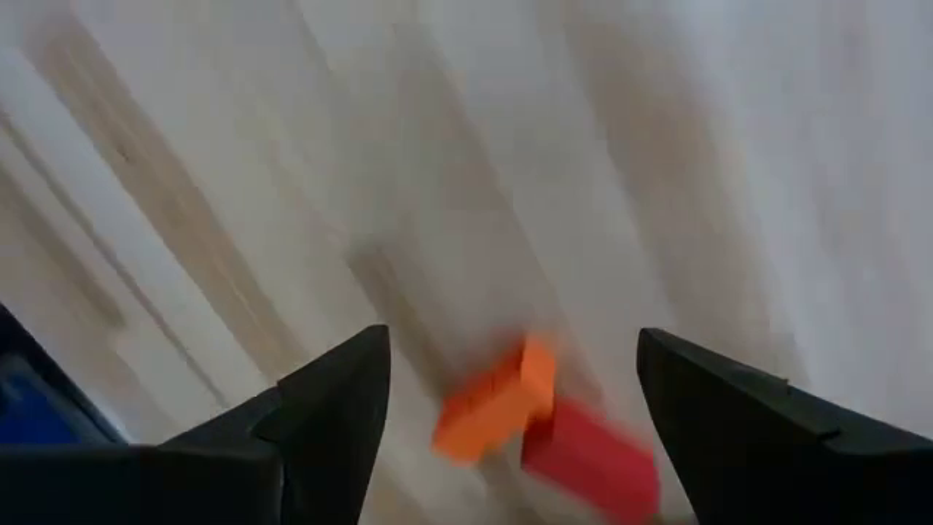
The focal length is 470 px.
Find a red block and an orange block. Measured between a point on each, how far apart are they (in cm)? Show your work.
Red block: at (580, 454), depth ≈ 21.2 cm
Orange block: at (506, 395), depth ≈ 20.7 cm
Difference in the image plane ≈ 4.4 cm
Depth difference = 21.2 − 20.7 = 0.5 cm
Straight-line distance = √(difference in the image plane² + depth difference²) = √(4.4² + 0.5²) = 4.4 cm
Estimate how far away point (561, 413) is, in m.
0.226
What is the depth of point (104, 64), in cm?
21.2
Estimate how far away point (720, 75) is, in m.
0.167
